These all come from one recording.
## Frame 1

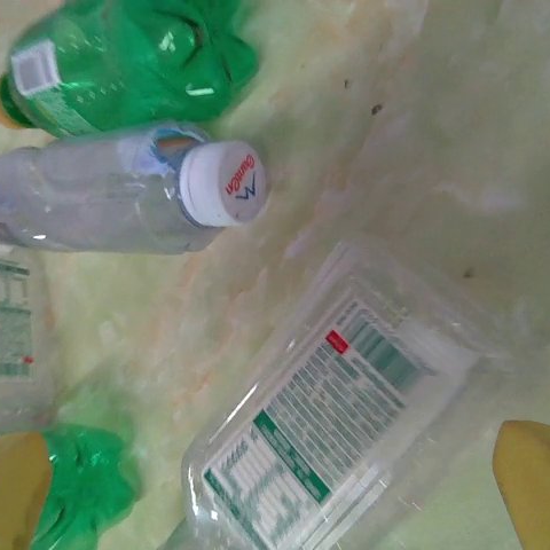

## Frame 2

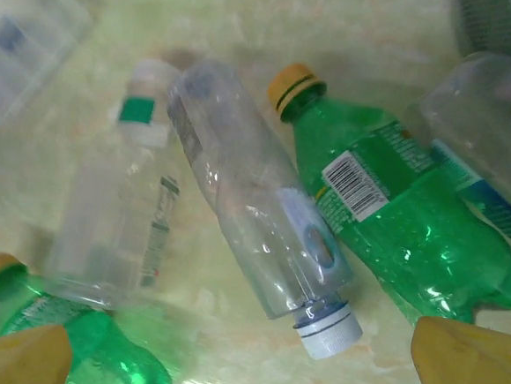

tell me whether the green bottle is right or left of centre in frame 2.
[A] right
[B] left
[A] right
